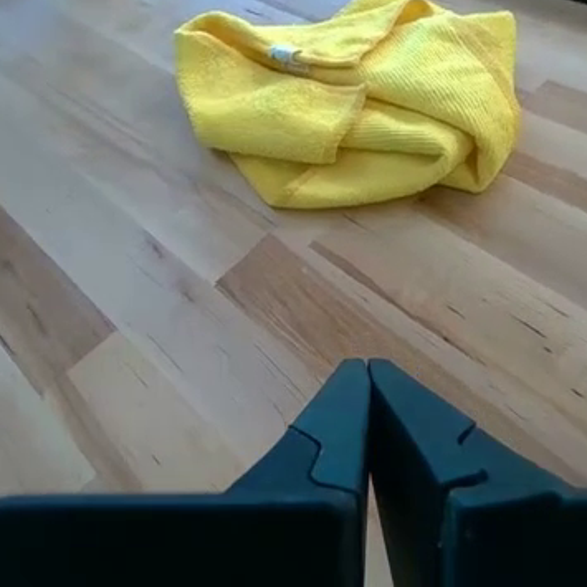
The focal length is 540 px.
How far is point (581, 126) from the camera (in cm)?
26.8
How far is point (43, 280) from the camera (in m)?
0.27
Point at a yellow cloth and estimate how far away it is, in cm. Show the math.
Location: (356, 106)
Edge pixels: (190, 117), (511, 82)
Span in the image = √((511 - 190)² + (117 - 82)²) = 323 px
Real span ≈ 16.5 cm
Depth = focal length · real span / span in the image = 540 · 16.5 / 323 = 27.6 cm
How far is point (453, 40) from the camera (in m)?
0.27
